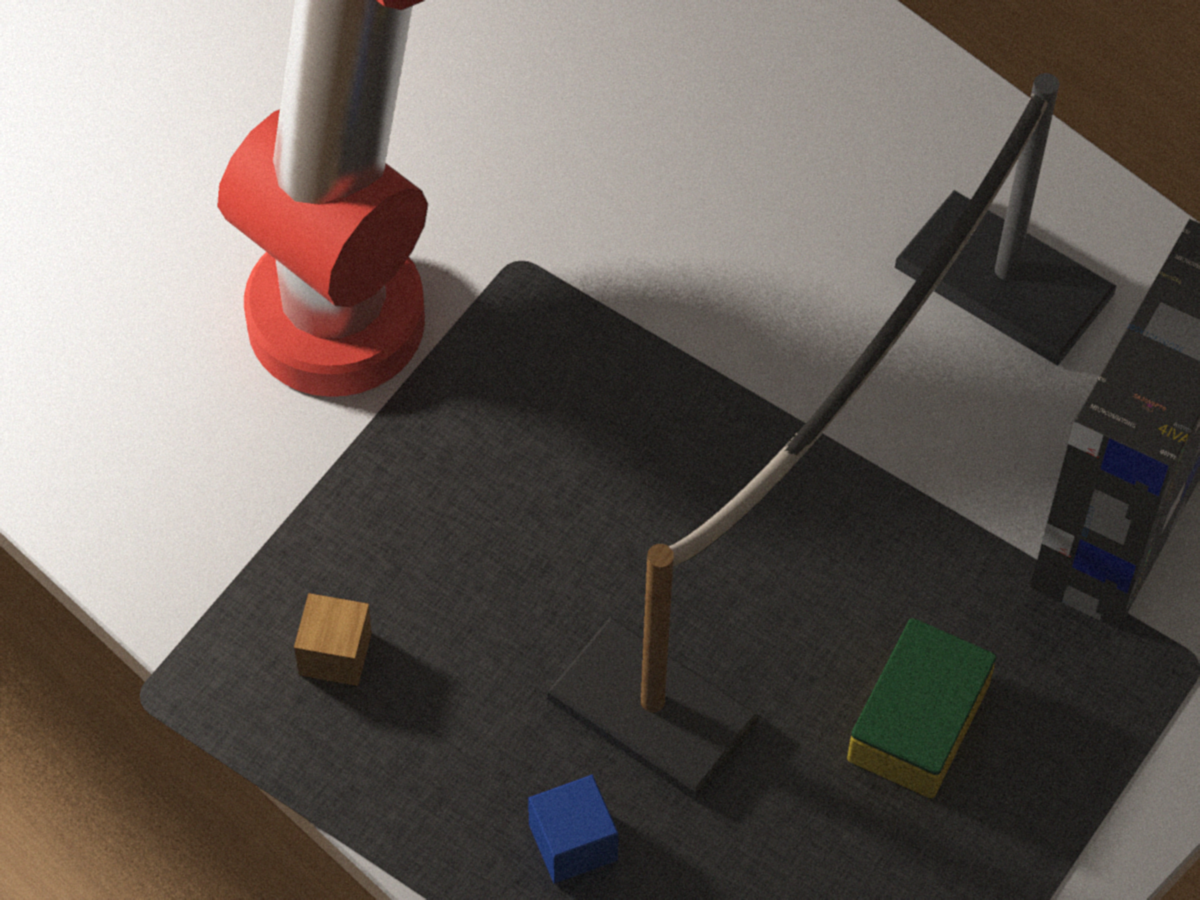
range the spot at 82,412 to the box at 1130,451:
0.67 m
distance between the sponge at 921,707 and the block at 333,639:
0.35 m
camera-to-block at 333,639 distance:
1.89 m
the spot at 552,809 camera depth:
1.83 m
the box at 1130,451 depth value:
1.78 m
